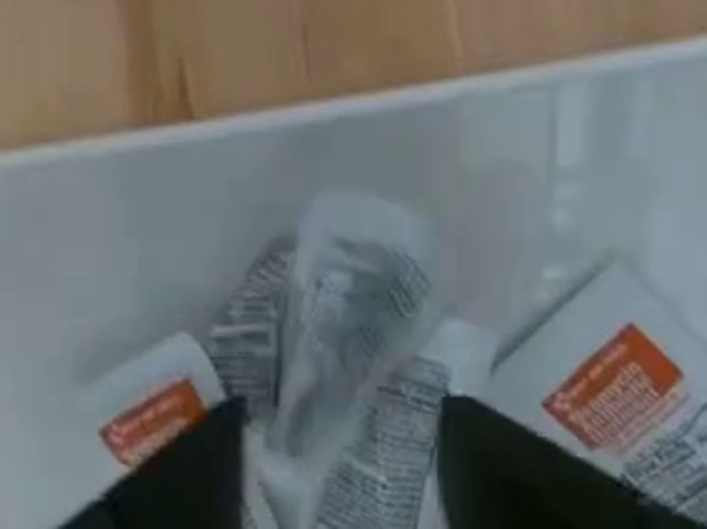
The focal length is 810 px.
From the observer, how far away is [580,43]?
0.138 meters

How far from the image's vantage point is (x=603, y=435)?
0.153 m

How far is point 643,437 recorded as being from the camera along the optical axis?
0.508 feet

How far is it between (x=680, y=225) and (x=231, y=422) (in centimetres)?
9.2

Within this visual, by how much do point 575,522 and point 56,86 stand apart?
4.45 inches

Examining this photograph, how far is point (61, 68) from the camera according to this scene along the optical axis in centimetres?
13.8

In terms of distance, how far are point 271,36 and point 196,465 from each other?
0.083 m

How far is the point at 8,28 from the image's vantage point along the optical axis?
136mm

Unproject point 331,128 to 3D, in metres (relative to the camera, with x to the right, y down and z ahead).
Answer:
(-0.004, -0.023, 0.140)

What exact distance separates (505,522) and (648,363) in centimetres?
7.7

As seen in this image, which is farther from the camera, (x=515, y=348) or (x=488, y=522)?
(x=515, y=348)

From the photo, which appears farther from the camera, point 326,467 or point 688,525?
point 326,467

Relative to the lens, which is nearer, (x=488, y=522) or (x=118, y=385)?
(x=488, y=522)

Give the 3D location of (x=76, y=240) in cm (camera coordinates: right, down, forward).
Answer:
(-5.2, -0.4, 14.5)

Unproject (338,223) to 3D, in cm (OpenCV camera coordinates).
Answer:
(-0.3, -0.7, 14.0)

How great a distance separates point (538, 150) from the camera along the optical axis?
142 mm

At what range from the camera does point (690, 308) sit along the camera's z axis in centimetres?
15.1

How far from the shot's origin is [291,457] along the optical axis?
146 mm

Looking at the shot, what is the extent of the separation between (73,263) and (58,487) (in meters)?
0.049

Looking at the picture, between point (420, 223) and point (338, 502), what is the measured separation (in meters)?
0.053

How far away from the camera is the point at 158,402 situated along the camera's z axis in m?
0.148
